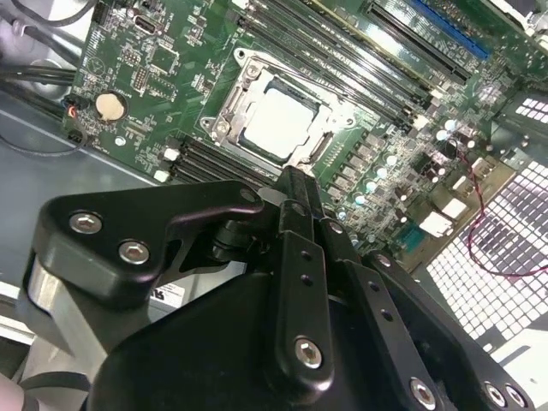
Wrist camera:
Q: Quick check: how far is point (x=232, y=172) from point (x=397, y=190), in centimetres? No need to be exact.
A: approx. 14 centimetres
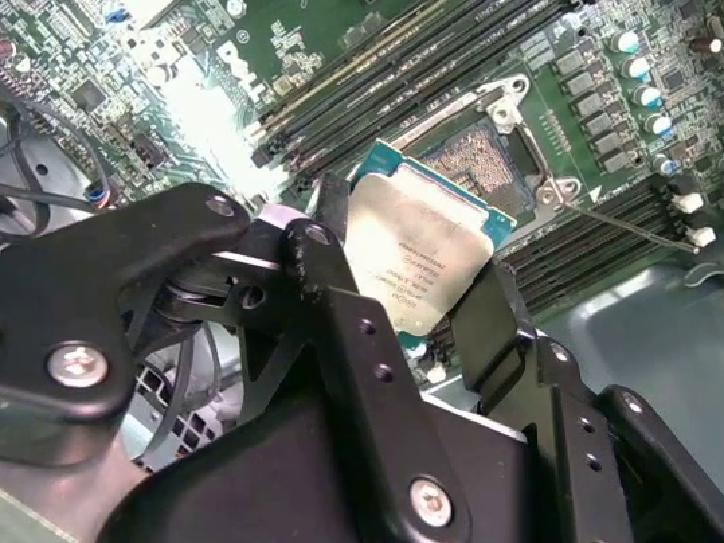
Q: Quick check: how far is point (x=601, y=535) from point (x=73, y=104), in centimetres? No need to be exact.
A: approx. 26 centimetres
